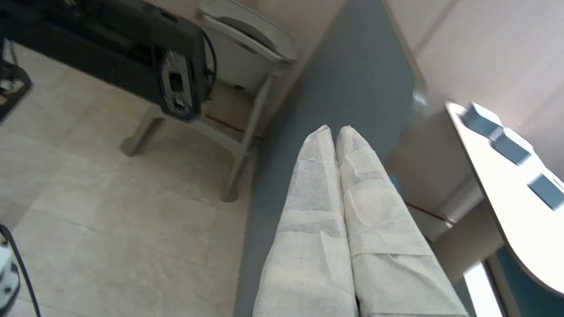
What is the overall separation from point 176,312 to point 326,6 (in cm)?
134.7

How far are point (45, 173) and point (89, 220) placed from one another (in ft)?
0.804

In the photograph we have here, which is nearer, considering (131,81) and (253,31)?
(131,81)

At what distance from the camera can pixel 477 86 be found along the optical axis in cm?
187.6

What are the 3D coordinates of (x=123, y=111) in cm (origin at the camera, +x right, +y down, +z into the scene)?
(-74.3, -21.9, 203.7)

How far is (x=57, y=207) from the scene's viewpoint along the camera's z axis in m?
1.554

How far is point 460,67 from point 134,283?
1.583 meters

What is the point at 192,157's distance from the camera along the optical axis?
209.5 centimetres

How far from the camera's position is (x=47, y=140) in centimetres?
170.4

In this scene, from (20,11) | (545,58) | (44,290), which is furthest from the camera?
(545,58)

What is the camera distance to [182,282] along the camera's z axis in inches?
64.42

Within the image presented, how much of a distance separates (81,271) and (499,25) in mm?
1837

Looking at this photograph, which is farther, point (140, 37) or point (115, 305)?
point (115, 305)

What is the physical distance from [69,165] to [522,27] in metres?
1.890

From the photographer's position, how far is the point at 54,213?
1.533 metres

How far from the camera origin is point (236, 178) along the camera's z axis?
2.054m

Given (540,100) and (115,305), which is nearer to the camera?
(115,305)

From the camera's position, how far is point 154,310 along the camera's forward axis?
4.940 ft

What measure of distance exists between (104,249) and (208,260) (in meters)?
0.410

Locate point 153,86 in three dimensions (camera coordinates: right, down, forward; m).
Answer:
(-0.186, -0.104, 0.625)

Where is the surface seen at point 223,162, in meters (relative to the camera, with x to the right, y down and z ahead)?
(-0.300, 0.020, 2.204)

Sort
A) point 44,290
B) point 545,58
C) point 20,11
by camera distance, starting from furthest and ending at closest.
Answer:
point 545,58
point 44,290
point 20,11

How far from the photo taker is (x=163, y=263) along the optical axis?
1.641 m
